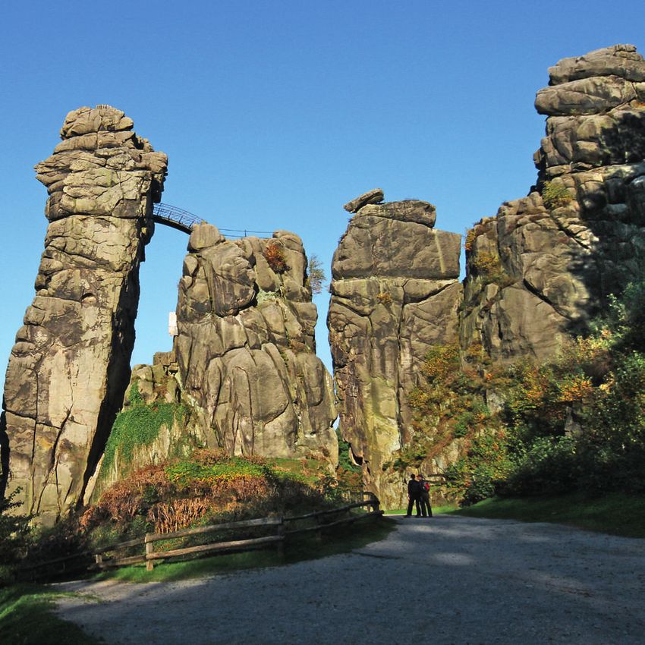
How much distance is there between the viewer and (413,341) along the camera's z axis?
1837 inches

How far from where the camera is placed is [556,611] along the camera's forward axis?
11.8 meters

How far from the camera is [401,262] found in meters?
48.4

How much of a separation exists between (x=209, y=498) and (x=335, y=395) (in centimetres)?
2146

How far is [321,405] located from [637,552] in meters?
28.9

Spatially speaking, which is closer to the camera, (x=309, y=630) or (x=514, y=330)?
(x=309, y=630)

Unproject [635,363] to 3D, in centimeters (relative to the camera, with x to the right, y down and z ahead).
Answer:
(1199, 158, 2639)

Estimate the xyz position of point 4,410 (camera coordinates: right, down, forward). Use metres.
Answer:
(-19.72, 5.49, 42.78)

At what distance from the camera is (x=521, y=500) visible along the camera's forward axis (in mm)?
28641

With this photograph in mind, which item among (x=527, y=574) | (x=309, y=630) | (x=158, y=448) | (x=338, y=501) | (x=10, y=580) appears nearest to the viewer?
(x=309, y=630)

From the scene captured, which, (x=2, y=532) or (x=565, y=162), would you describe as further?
(x=565, y=162)

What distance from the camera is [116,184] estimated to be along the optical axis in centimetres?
4653

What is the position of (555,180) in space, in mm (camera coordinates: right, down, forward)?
(15151, -9219, 44875)

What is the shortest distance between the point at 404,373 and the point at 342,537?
26.2m

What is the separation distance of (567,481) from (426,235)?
25037mm

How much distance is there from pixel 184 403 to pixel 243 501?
21349 millimetres

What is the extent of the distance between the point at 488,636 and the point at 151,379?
36.3 m

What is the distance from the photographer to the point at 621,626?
10.9m

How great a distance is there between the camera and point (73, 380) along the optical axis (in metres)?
42.8

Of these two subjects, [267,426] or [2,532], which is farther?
[267,426]

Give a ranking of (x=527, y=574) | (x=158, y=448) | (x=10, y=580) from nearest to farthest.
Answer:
(x=527, y=574) → (x=10, y=580) → (x=158, y=448)

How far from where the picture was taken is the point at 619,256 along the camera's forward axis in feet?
135

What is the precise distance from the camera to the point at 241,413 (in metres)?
42.7
